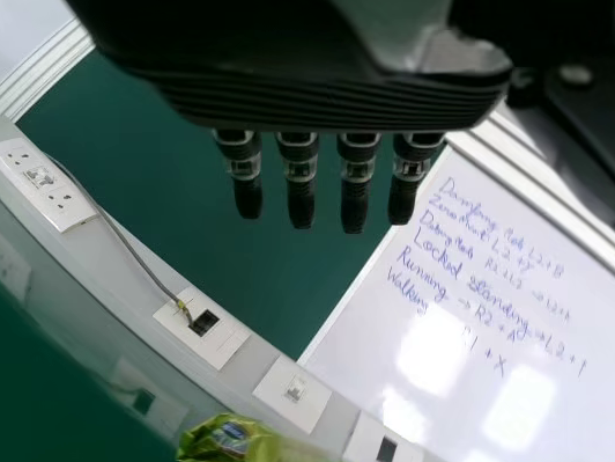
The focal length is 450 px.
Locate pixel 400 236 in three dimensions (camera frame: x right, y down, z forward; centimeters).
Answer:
(13.6, 0.9, 64.6)

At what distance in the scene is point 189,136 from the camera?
642mm

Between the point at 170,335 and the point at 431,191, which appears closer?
the point at 170,335

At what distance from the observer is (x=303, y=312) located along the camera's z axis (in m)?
0.594

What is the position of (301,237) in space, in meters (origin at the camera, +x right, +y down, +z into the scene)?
(-0.009, 0.010, 0.627)

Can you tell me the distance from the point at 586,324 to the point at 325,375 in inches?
17.44

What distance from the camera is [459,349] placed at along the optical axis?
60.7cm

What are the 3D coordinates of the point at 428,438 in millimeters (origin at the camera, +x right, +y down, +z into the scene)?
(162, 286, 559)

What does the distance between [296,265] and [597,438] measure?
0.562 metres

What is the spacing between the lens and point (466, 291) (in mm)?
634

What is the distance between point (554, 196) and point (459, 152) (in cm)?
17.8

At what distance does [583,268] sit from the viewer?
2.182 feet

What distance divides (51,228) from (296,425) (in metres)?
0.378

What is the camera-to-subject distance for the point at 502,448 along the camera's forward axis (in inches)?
22.23

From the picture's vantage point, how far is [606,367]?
0.617 m

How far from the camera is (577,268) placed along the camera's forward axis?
0.664 meters

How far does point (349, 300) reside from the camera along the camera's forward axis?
61.1 centimetres

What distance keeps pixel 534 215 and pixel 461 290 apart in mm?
193

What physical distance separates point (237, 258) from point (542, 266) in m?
0.478
